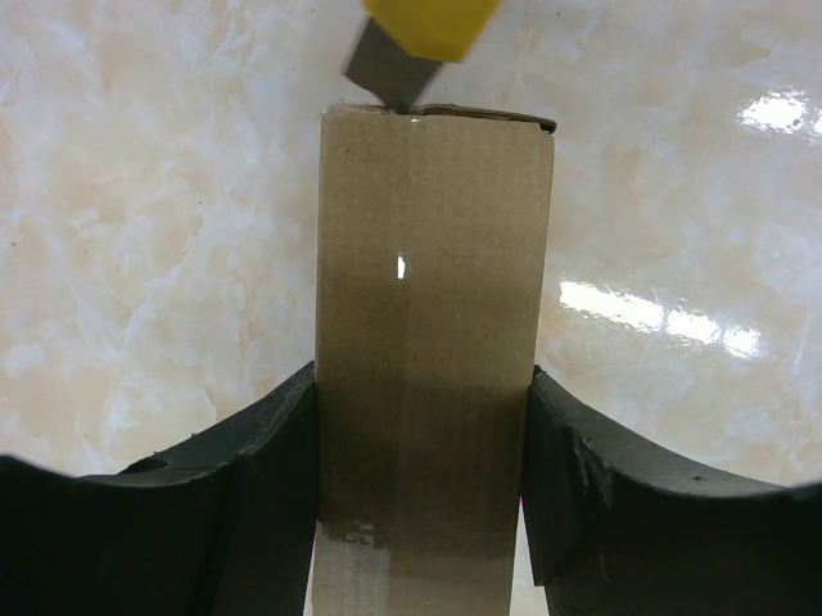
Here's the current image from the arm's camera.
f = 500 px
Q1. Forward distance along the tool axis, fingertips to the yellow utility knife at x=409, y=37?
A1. 1.1 cm

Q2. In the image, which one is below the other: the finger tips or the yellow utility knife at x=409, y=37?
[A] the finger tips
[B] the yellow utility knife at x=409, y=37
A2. [A]

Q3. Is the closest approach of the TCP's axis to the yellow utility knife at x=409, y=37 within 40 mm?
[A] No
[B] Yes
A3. [A]

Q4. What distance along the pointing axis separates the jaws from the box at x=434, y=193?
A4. 0.8 cm

